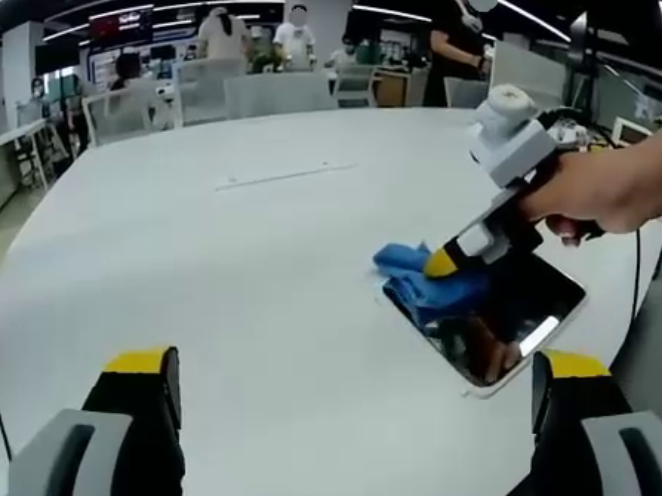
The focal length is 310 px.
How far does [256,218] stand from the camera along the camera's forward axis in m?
0.485

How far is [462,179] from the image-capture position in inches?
24.81

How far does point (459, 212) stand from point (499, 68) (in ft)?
3.019

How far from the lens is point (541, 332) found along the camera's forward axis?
0.272m

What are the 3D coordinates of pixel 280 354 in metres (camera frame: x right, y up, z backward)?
(-0.047, -0.099, -0.277)

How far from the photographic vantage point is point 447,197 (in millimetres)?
548

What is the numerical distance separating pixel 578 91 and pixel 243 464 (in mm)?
2381

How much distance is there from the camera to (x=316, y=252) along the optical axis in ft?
1.342

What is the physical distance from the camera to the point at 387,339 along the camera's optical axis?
29.0 cm

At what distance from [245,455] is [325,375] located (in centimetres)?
10.0

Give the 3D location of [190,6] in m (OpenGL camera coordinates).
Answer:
(-2.456, 3.936, -3.679)

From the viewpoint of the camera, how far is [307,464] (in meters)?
0.191

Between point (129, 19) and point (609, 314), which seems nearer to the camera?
point (609, 314)

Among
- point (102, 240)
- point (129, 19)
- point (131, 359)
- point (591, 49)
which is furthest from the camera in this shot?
point (129, 19)

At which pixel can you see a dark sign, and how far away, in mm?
(126,24), 1701 mm

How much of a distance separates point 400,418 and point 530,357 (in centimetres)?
14.5

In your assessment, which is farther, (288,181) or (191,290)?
(288,181)

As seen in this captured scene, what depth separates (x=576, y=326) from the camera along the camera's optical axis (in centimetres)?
27.4

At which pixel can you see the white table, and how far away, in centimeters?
(239, 262), 39.1 centimeters
